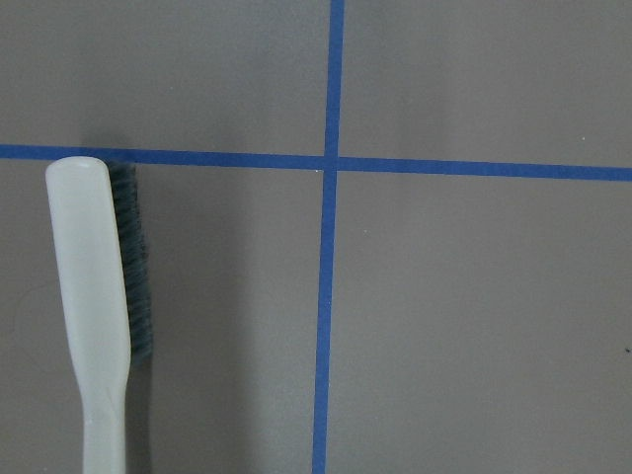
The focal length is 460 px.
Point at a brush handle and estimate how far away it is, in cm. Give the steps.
Position in the image: (77, 180)
Edge pixels: (66, 319), (126, 311)
Size in the image = √((126 − 66)² + (319 − 311)²) = 61 px
True size ≈ 3.6 cm
Depth = focal length × true size ÷ size in the image = 460 × 3.6 ÷ 61 = 27.1 cm
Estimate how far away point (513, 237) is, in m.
0.339
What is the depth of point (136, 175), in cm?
33.0
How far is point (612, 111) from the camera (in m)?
0.336
